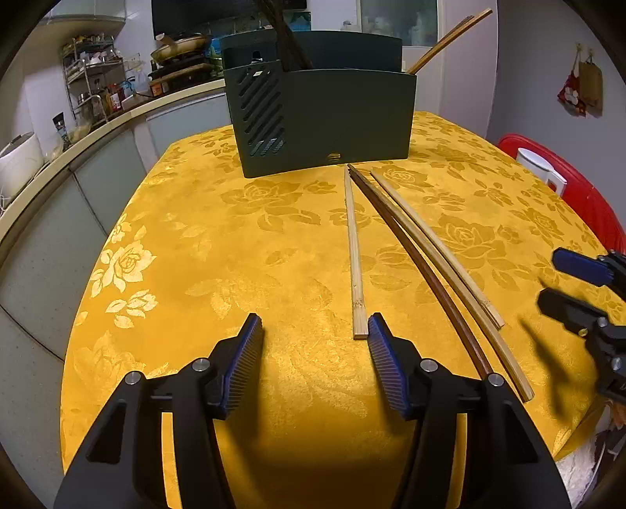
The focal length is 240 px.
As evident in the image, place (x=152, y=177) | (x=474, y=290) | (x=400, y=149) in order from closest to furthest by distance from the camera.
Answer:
(x=474, y=290)
(x=400, y=149)
(x=152, y=177)

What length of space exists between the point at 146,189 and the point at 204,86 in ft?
2.395

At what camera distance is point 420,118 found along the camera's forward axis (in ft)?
1.485

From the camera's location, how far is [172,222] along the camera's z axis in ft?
0.689

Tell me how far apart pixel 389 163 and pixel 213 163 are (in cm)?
23.5

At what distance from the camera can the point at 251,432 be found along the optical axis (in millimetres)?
91

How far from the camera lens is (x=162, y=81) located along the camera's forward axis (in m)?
0.694

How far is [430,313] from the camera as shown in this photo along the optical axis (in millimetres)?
130

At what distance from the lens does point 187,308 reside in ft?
0.463

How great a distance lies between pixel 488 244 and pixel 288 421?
0.648 ft

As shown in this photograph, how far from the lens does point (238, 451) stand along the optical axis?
8.3cm

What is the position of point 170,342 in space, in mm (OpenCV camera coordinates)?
(-87, 51, 123)

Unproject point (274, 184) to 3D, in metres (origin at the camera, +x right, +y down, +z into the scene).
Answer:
(-0.039, -0.078, 0.241)

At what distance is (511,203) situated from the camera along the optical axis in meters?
0.210

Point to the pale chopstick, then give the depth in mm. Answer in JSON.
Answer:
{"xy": [355, 251], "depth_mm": 165}

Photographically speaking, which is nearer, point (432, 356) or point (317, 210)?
point (432, 356)

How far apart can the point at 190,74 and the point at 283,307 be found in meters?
1.218
